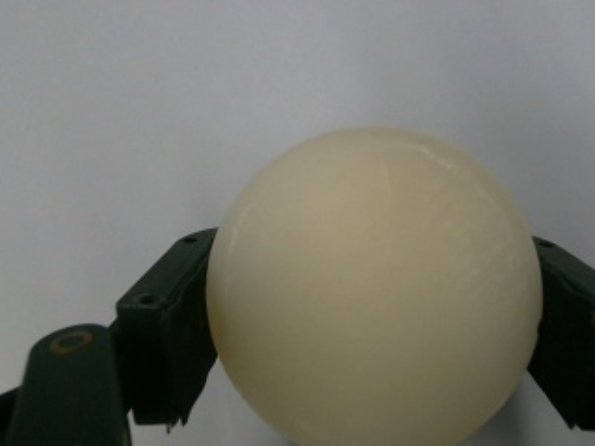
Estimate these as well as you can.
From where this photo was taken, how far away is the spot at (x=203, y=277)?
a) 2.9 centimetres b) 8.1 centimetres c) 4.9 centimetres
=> b)
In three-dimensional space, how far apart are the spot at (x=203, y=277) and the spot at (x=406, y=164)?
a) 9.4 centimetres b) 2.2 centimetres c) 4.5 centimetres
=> c)
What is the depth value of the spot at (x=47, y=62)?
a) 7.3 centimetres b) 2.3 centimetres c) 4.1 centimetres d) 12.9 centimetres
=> d)
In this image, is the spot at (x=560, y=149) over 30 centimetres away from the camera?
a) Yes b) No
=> b)
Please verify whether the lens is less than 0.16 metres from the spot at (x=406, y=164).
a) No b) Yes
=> b)
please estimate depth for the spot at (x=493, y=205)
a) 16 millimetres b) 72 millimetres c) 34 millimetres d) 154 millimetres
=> b)
